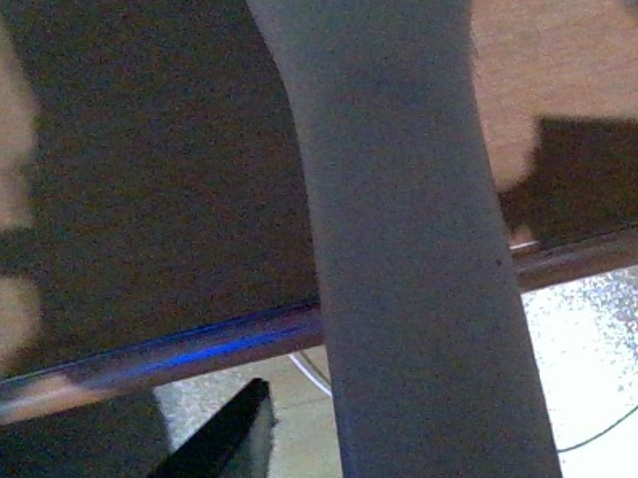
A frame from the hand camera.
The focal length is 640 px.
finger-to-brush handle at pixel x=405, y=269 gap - 1.1 inches.
